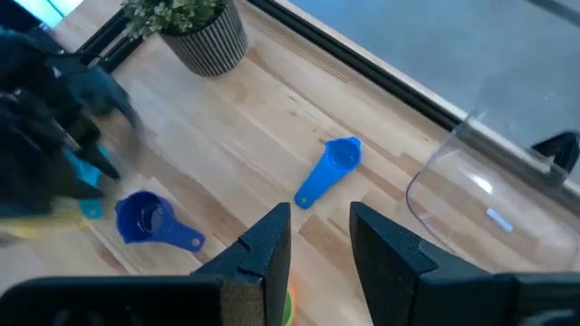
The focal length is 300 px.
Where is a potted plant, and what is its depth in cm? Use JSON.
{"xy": [198, 26], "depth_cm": 42.1}
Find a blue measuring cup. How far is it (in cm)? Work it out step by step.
Position in the image: (148, 225)
Endpoints: (157, 241), (163, 198)
Size in the image = sqrt((163 - 157)^2 + (241 - 198)^2) = 43 px
True size ≈ 6.6 cm
Depth = focal length * true size / size in the image = 300 * 6.6 / 43 = 46.0 cm
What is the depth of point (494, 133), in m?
0.44
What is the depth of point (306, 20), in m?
0.54
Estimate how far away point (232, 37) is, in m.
0.48
